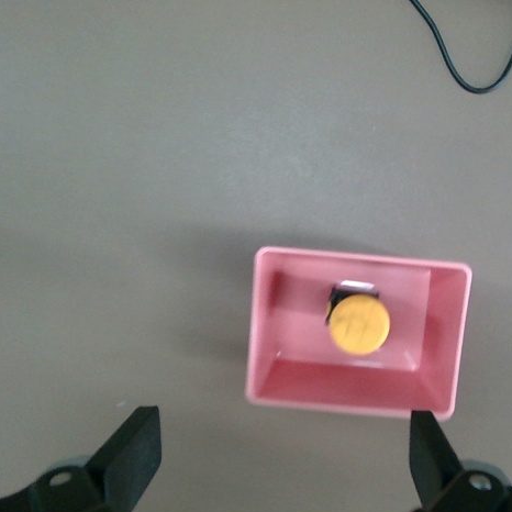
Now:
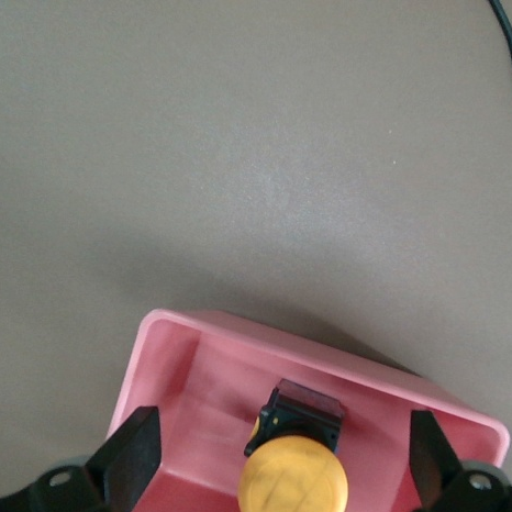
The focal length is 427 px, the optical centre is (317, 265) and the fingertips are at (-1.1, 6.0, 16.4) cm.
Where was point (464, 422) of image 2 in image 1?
[446, 273]
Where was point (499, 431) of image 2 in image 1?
[465, 270]
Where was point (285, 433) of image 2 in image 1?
[347, 296]
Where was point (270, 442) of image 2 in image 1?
[341, 302]
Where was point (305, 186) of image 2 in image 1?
[320, 157]
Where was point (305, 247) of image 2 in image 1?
[330, 197]
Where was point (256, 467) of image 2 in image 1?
[337, 315]
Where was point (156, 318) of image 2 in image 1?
[264, 251]
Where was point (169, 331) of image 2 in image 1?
[270, 260]
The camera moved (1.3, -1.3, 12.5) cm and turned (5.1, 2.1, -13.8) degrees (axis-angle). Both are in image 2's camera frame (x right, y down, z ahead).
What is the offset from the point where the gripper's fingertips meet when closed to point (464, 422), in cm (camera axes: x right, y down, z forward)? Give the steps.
In image 1: (446, 273)
Lens distortion: small
Without the rotation = (446, 273) rotated by (-5.1, -2.1, 13.8) degrees = (420, 339)
Shift in y = 339 - 422 = -83 px
Pixels from centre = 339 - 265 = 74 px
Depth = (focal length * move down - pixels from centre * move ahead) / shift = (427 * (-1.3) - 74 * 12.5) / (-83) = (-555.1 - 925) / (-83) = -1480.1 / (-83) = 17.8 cm
Right of the camera = (x - centre x) * depth / focal length = (464 - 317) * 17.8 / 427 = 6.1 cm
Down from the camera = (y - centre y) * depth / focal length = (422 - 265) * 17.8 / 427 = 6.5 cm
From the fingertips = (right, down, depth) - fingertips = (6.1, 6.5, 17.8) - (-1.1, 6.0, 16.4) = (7.2, 0.5, 1.4) cm
Between the fingers? no
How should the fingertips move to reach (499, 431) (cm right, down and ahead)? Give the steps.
In image 1: (465, 270)
Lens distortion: small
Without the rotation = (465, 270) rotated by (-5.1, -2.1, 13.8) degrees = (439, 341)
Shift in y = 341 - 431 = -90 px
Pixels from centre = 341 - 265 = 76 px
Depth = (focal length * move down - pixels from centre * move ahead) / shift = (427 * (-1.3) - 76 * 12.5) / (-90) = (-555.1 - 950) / (-90) = -1505.1 / (-90) = 16.7 cm
Right of the camera = (x - centre x) * depth / focal length = (499 - 317) * 16.7 / 427 = 7.1 cm
Down from the camera = (y - centre y) * depth / focal length = (431 - 265) * 16.7 / 427 = 6.5 cm
From the fingertips = (right, down, depth) - fingertips = (7.1, 6.5, 16.7) - (-1.1, 6.0, 16.4) = (8.2, 0.5, 0.3) cm
Between the fingers? no
